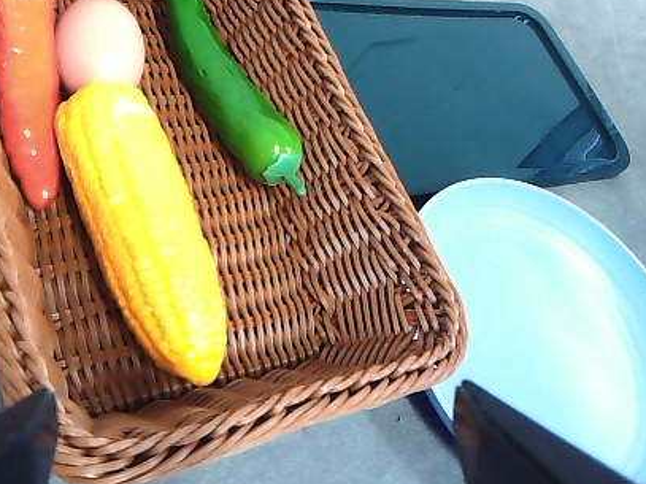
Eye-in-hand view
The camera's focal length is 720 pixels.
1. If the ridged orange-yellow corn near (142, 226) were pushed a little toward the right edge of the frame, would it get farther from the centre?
No.
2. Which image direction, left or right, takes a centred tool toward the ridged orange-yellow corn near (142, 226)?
Left.
